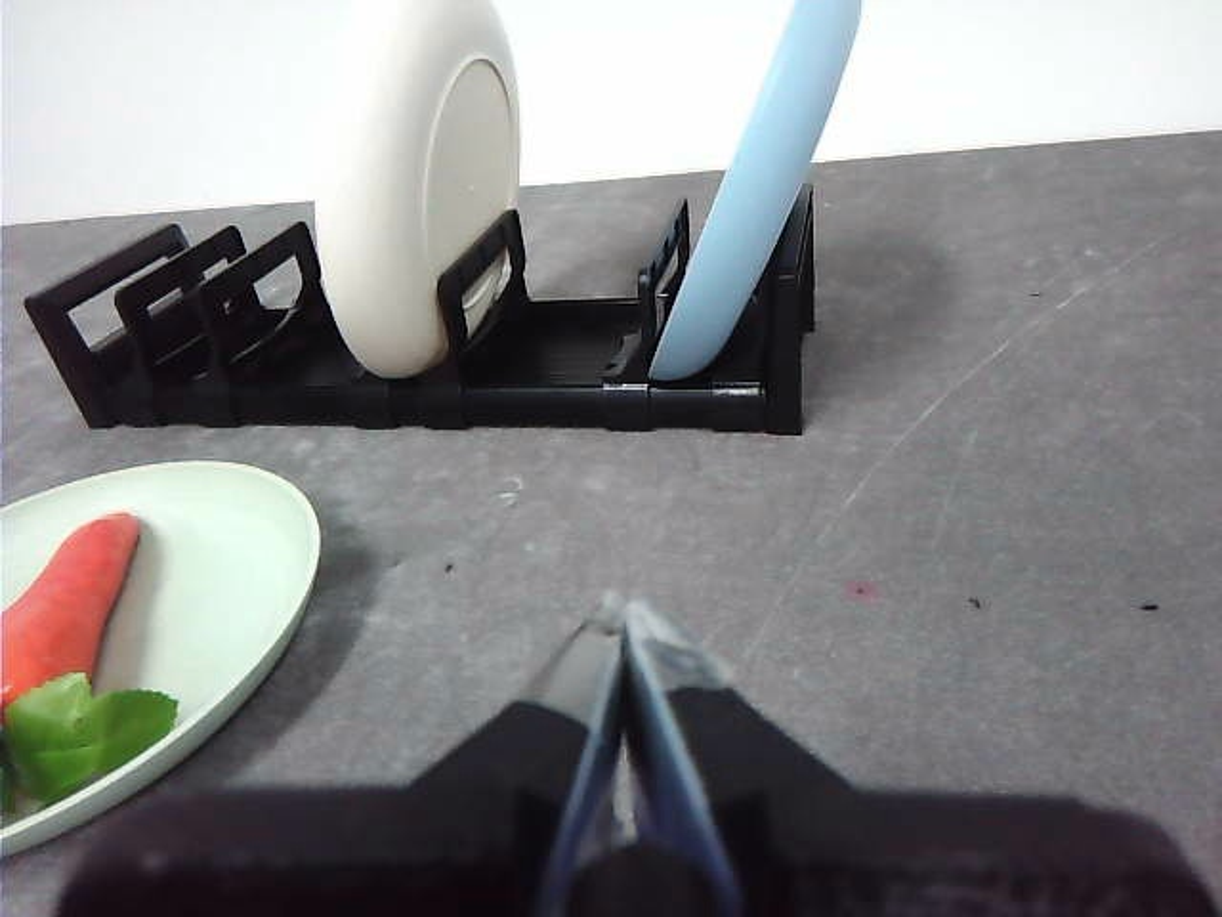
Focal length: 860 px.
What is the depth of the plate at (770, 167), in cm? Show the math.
Real size ~ 2.8 cm
Opposite edges: (724, 176), (791, 204)
Size in the image = sqrt((791 - 724)**2 + (204 - 176)**2) = 73 px
Distance = focal length * real size / size in the image = 860 * 2.8 / 73 = 33.0 cm
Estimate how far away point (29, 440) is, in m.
0.491
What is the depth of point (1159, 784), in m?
0.227
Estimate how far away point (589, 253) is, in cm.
63.8
